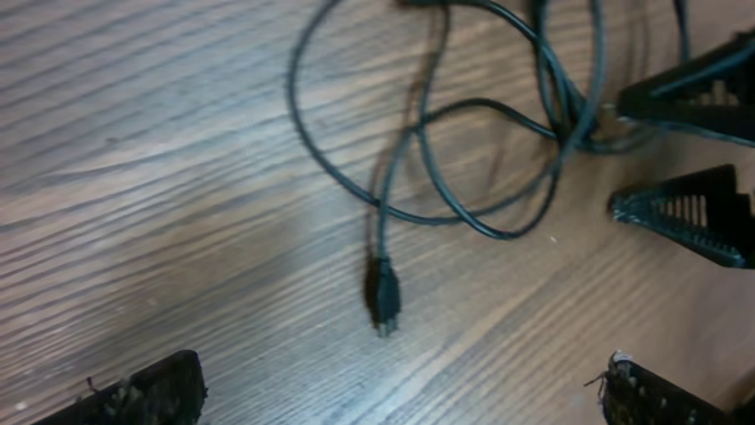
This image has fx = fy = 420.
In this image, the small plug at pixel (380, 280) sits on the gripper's left.
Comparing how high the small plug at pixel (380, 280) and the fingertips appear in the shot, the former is higher.
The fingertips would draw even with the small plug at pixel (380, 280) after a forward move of 0.114 m.
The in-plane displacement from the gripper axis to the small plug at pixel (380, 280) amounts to 0.015 m to the left and 0.047 m down.
